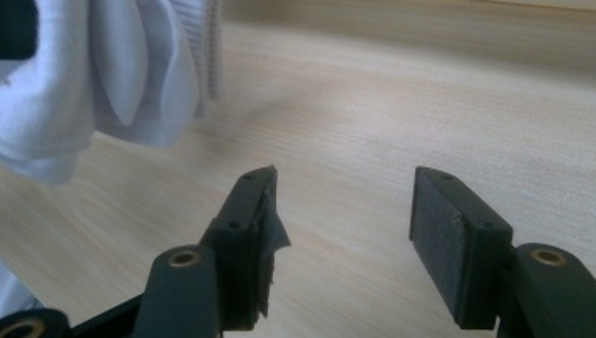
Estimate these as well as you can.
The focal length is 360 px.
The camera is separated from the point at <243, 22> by 215 mm.
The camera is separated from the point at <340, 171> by 162 mm.
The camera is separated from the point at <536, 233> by 121 mm.
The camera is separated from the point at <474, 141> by 138 mm.
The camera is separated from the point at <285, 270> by 161 mm.
